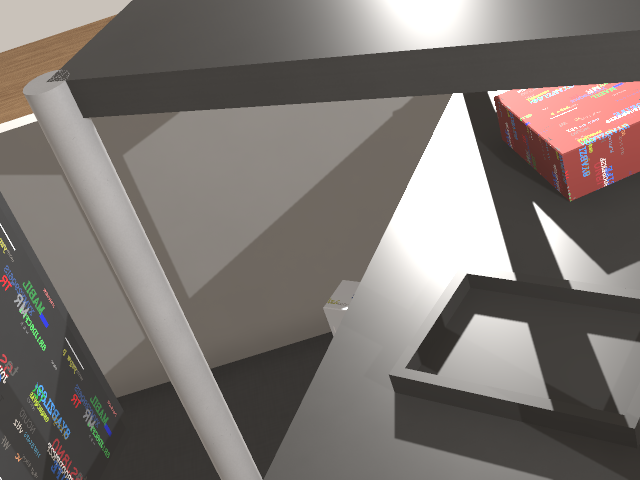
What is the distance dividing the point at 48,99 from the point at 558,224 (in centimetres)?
38.2

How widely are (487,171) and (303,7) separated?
1.236 feet

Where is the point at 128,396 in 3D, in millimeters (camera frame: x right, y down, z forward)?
(-209, 171, 1095)

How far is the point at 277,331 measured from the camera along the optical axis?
107.6 cm

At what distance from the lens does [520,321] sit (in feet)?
1.955

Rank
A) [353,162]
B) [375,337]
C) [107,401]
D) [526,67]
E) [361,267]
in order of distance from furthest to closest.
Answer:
[361,267], [353,162], [107,401], [375,337], [526,67]

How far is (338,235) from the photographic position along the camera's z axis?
1.018m

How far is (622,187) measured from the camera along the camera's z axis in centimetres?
67.7

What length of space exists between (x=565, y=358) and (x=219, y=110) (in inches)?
18.45

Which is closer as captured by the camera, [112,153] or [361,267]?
[112,153]

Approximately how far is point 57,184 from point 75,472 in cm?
27.5

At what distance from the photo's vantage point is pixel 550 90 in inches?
28.64

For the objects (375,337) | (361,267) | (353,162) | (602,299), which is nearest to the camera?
(602,299)

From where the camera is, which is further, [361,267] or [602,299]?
[361,267]

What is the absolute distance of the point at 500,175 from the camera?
72.9cm

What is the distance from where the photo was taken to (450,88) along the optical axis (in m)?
0.334

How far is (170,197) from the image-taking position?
96.9 cm

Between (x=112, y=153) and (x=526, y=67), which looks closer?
(x=526, y=67)

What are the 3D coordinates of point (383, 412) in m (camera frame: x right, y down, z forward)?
(0.036, 0.099, 0.572)

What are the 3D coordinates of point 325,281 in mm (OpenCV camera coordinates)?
(6, 43, 1048)

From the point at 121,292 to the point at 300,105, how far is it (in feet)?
0.893

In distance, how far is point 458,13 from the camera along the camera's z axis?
0.343 m

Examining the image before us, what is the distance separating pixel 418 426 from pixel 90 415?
1.288ft
